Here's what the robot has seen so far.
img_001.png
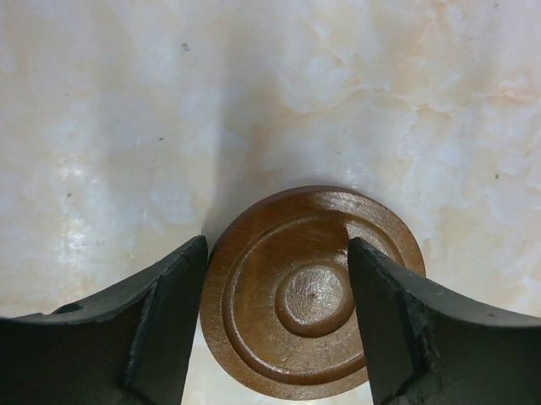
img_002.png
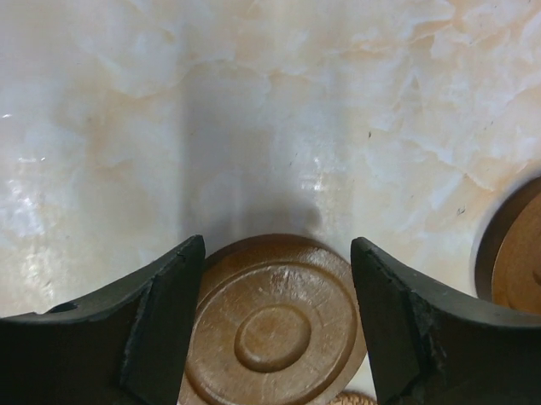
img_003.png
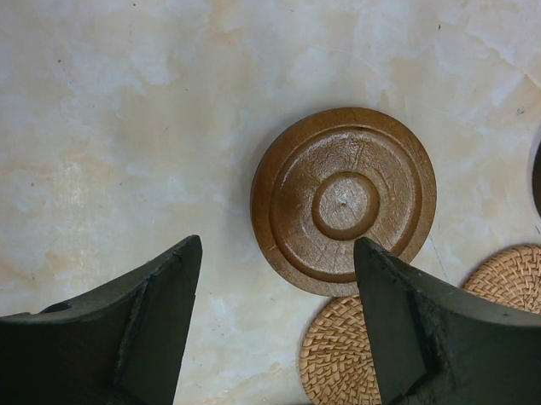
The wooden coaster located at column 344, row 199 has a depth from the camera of 19.3 cm.
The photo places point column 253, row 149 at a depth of 18.3 cm.
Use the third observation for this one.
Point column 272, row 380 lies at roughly 21.5 cm from the camera.
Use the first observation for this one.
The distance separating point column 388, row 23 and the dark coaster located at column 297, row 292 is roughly 12.6 cm.
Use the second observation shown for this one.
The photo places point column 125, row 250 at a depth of 14.9 cm.
